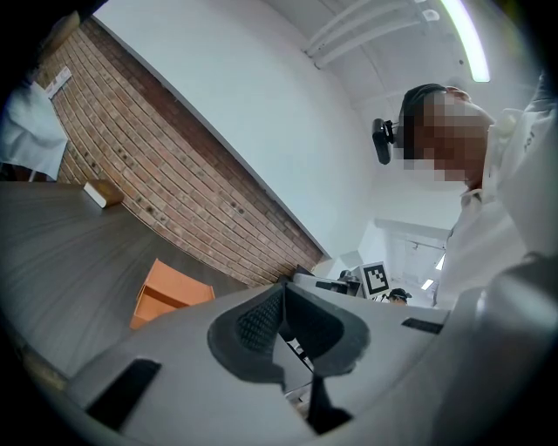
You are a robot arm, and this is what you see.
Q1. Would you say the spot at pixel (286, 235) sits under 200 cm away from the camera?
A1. yes

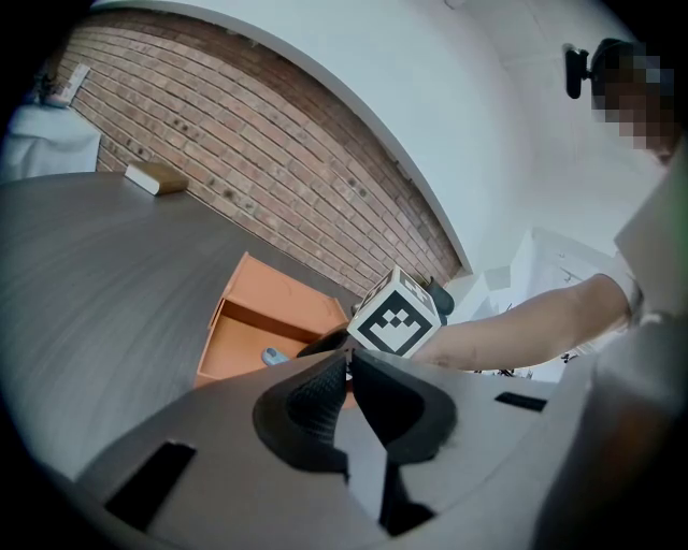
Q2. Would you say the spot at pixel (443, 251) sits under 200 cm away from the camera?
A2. yes

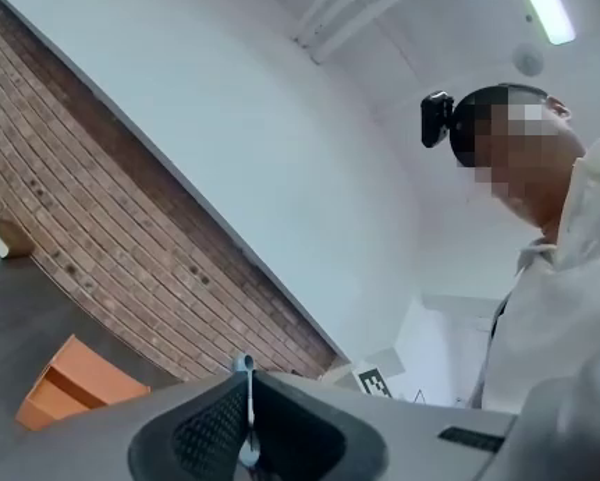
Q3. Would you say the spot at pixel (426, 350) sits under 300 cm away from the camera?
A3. yes

